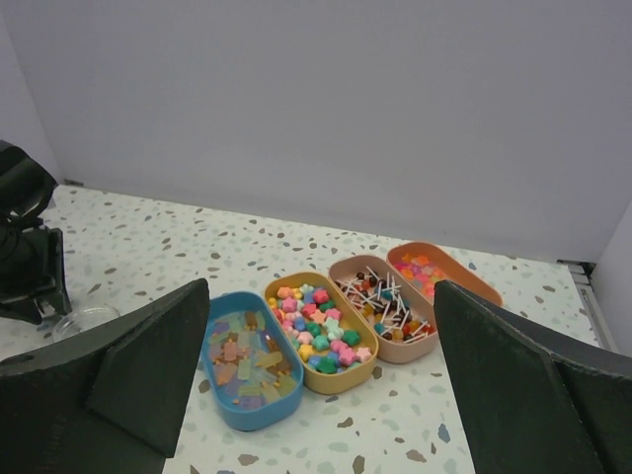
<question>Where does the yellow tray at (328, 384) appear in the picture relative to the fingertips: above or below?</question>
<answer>below</answer>
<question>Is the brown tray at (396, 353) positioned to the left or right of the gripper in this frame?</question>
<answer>right</answer>
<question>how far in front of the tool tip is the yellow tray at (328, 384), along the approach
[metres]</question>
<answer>0.080</answer>
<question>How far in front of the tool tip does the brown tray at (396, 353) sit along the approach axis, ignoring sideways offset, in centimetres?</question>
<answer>12.4</answer>
